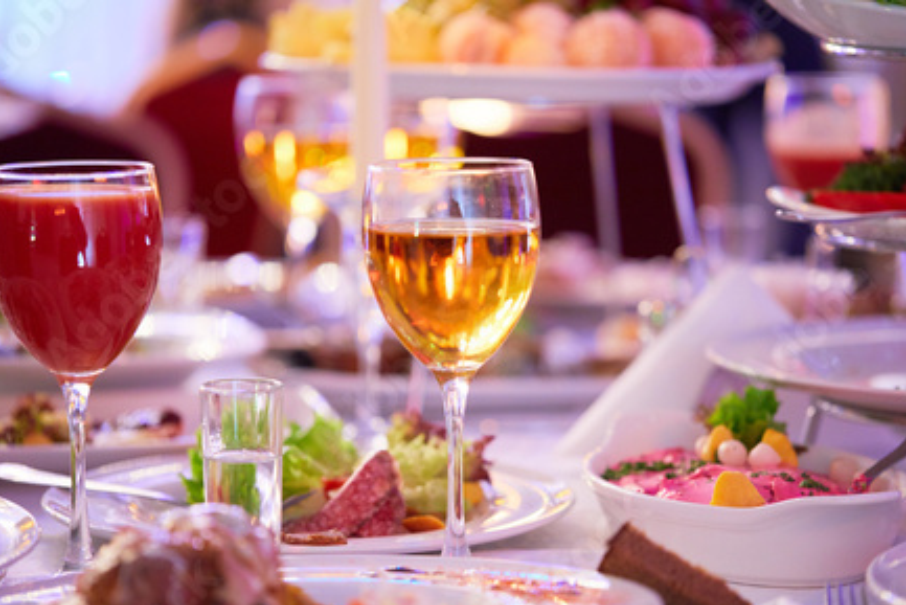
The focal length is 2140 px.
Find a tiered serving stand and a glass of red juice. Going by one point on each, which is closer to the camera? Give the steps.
Tiered serving stand: pixel (580, 95), depth ≈ 143.1 cm
Glass of red juice: pixel (72, 279), depth ≈ 94.1 cm
Compare the depths: 94.1 < 143.1
Answer: glass of red juice
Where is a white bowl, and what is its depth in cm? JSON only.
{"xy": [752, 530], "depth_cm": 92.1}
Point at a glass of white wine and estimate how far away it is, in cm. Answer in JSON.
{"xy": [450, 275], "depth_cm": 91.1}
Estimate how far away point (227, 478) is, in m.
0.903
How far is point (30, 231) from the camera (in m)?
0.936
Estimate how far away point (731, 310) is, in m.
1.301
